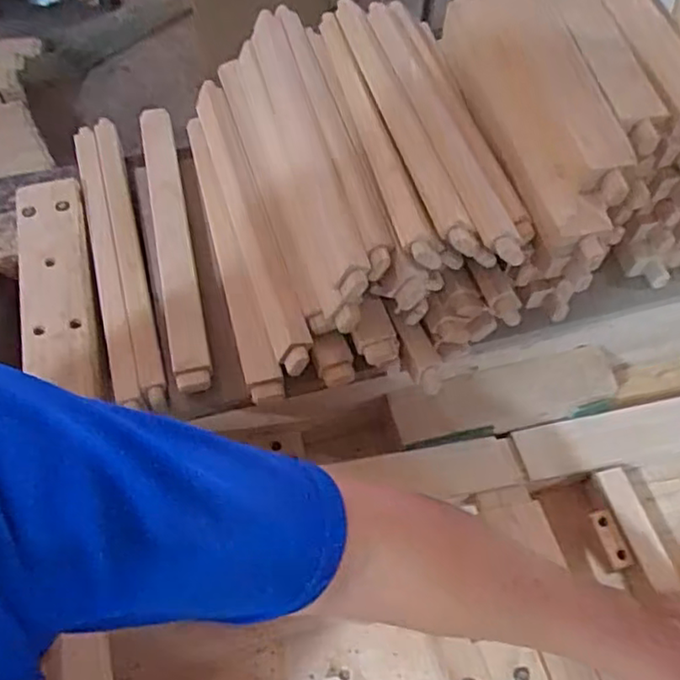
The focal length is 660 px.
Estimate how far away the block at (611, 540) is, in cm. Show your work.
Opposite edges: (598, 510), (624, 569)
Real span ≈ 5.7 cm
Apparent span = √((624 - 598)² + (569 - 510)²) = 64 px
Distance from the camera = focal length × real span / apparent span = 660 × 5.7 / 64 = 58.8 cm
